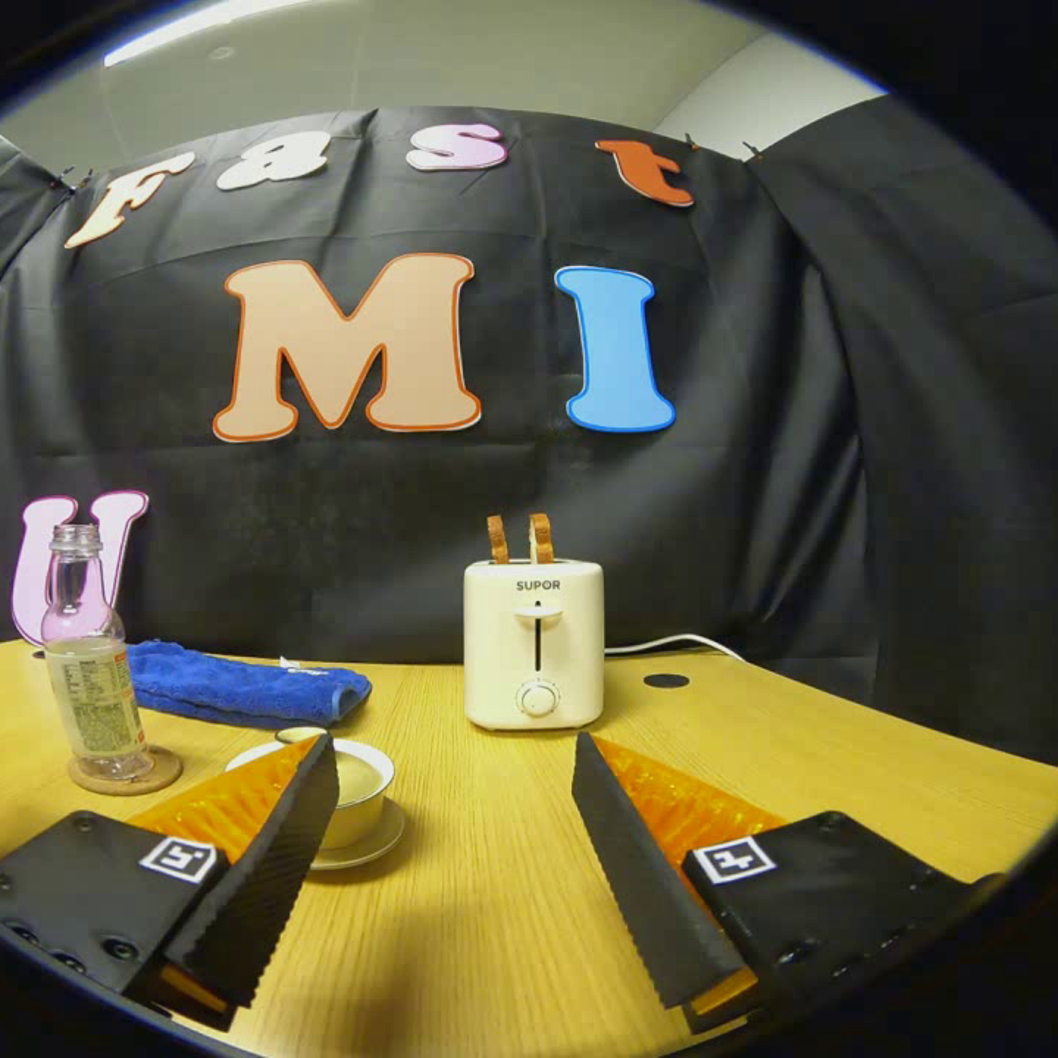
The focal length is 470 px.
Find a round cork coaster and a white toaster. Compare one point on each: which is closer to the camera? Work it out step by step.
Round cork coaster: pixel (166, 769), depth: about 26.6 cm
White toaster: pixel (532, 600), depth: about 39.4 cm
Compare the depths: 26.6 < 39.4
Closer: round cork coaster
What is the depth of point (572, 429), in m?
0.64
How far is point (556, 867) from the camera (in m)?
0.20
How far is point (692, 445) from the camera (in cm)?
63.0
